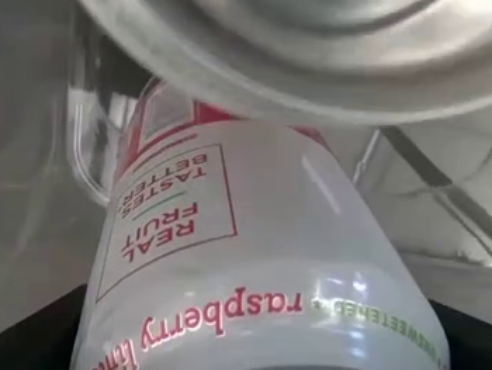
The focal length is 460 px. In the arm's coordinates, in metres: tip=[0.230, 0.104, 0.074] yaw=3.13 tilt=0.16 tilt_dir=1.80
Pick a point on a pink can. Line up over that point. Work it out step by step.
Pink can: pixel (249, 321)
Going straight down, the gripper lands at: (252, 305)
Gap right in the image ≈ -0.005 m
Gap up in the image ≈ 0.027 m, after correcting for the viewing angle (in raw pixels, the point is below the landing spot)
Image right, in the arm's axes = (cos(yaw), sin(yaw)) = (cos(3.13), sin(3.13)) = (-1.000, 0.012)
Image up, in the arm's axes = (-sin(yaw), cos(yaw)) = (-0.012, -1.000)
Move = gap right · image right + gap up · image up = -0.005 · (-1.000, 0.012) + 0.027 · (-0.012, -1.000) = (0.005, -0.027) m
Goal = tip + move = (0.230, 0.104) + (0.005, -0.027) = (0.235, 0.077) m
Distance to move = √(0.005² + (-0.027)²) = 0.027 m
Lined up to begin with (within 0.02 m)? 0.027 ≥ 0.02, so no
